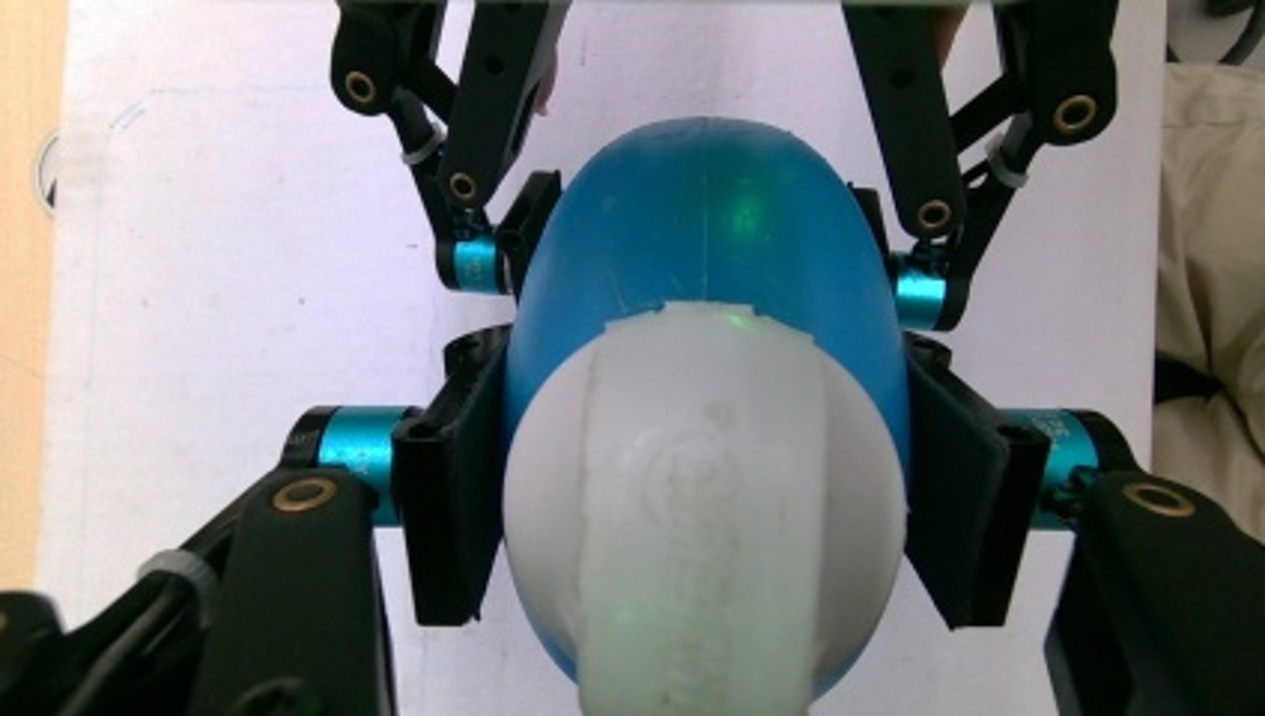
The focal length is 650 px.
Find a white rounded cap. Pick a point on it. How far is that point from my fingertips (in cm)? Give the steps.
Where the fingertips would meet: at (688, 401), depth ≈ 11.4 cm
White rounded cap: at (705, 484), depth ≈ 5.6 cm
Forward = object depth − fingertip depth = 5.6 − 11.4 = -5.8 cm
Right of the fingertips ≈ -0.3 cm
Down from the fingertips ≈ 0.4 cm
Distance = √(forward² + right² + down²) = √((-5.8)² + (-0.3)² + 0.4²) = 5.8 cm
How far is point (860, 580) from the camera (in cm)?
6.6
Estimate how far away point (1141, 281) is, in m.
0.26
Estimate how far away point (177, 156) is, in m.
0.32
